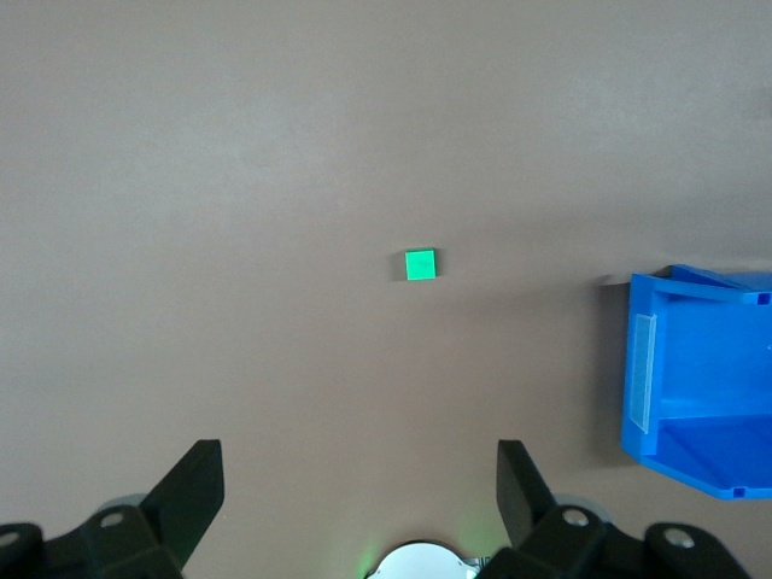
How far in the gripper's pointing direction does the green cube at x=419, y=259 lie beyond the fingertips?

approx. 44.1cm

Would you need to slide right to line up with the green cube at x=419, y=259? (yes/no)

yes

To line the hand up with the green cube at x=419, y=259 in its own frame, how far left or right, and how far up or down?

right by 4.7cm, up by 6.8cm

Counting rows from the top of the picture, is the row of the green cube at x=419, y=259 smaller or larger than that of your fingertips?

smaller

